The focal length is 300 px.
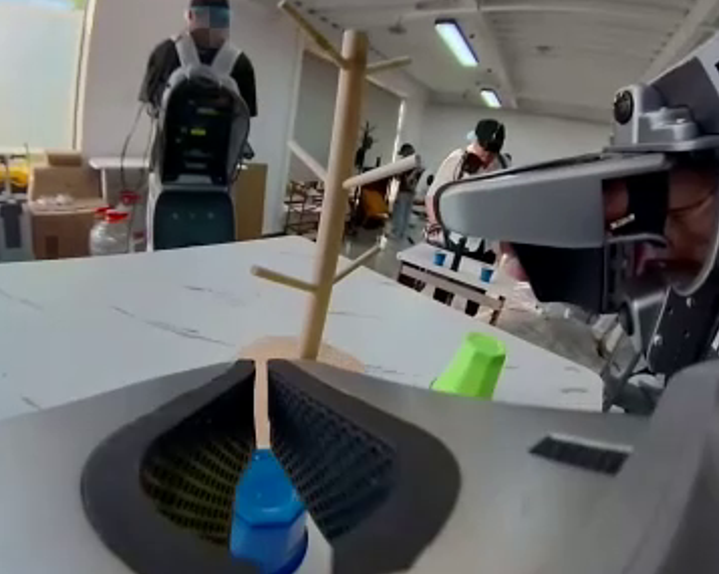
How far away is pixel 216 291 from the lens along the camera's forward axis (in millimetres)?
450

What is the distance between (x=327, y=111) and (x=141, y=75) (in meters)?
2.696

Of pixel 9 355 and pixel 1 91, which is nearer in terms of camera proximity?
pixel 9 355

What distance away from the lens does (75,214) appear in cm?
118.8

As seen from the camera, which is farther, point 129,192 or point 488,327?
point 129,192

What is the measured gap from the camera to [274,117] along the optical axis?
3.017 metres

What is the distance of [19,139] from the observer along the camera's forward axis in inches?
45.90

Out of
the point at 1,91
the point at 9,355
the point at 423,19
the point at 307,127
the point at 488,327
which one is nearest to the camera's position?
the point at 9,355

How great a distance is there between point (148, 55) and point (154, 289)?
8.350ft

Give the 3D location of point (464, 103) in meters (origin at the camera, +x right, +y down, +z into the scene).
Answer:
(1.966, -2.960, 4.708)

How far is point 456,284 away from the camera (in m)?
1.632

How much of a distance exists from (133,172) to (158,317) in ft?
6.794

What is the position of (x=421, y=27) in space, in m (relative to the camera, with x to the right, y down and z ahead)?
(0.949, -2.897, 2.832)

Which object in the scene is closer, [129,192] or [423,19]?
[129,192]

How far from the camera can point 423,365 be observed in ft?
1.375

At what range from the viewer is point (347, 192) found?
0.239 metres

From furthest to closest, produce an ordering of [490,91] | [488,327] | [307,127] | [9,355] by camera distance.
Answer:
[490,91] → [307,127] → [488,327] → [9,355]

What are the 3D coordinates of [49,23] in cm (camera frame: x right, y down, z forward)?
(-222.5, -190.3, 89.9)

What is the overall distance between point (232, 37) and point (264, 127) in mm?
1067

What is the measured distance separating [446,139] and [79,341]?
578.3 cm

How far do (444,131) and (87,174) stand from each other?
533.7cm

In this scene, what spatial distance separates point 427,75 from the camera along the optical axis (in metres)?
4.501

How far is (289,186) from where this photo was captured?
379.9 centimetres
